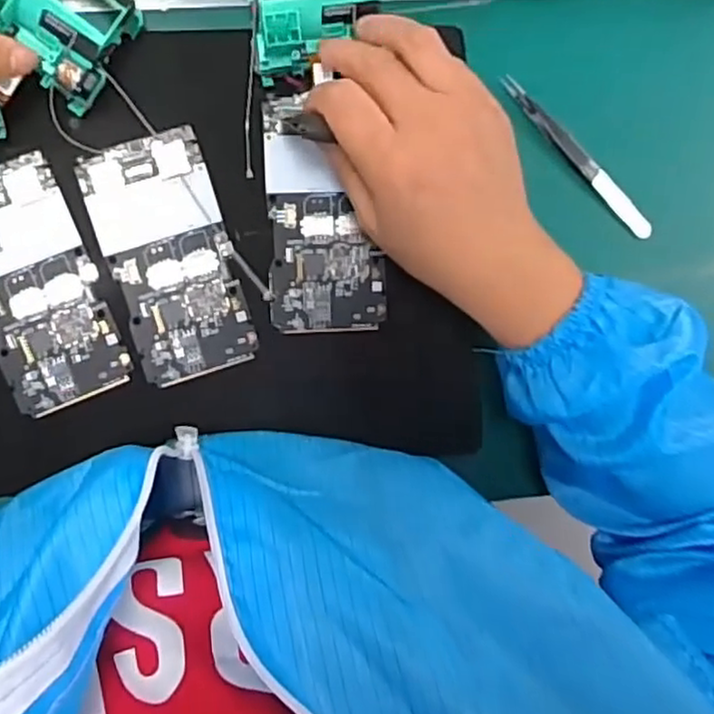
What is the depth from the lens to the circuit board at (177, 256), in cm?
38.1
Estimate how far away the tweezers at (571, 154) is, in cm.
41.0
